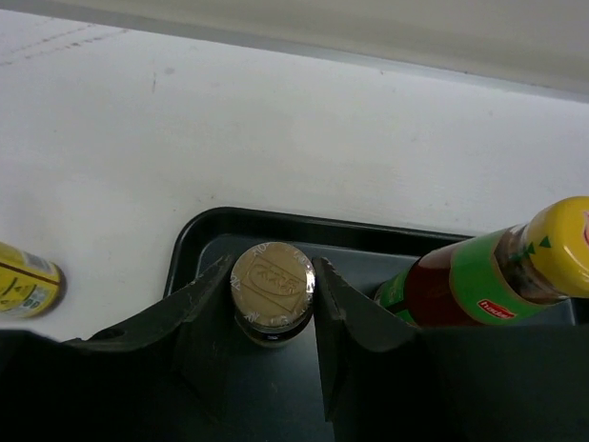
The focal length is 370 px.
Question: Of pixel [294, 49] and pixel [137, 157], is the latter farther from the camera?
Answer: no

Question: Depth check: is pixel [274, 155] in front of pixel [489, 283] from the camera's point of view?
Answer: no

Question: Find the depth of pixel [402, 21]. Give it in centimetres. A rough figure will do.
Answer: 37cm

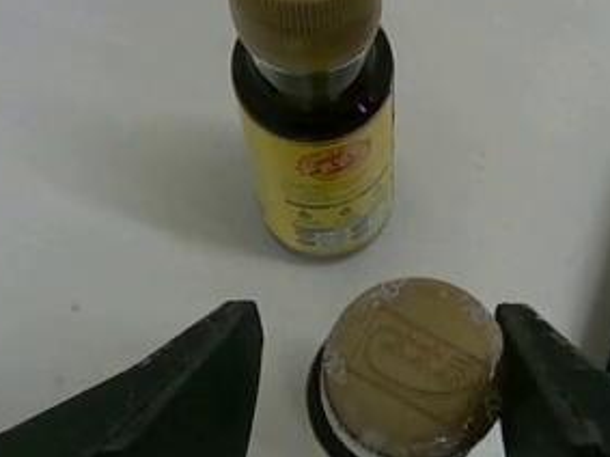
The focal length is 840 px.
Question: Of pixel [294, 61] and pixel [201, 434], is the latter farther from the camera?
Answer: no

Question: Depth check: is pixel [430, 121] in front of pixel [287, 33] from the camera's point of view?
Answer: no

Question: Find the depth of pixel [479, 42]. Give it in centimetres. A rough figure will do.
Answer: 30cm

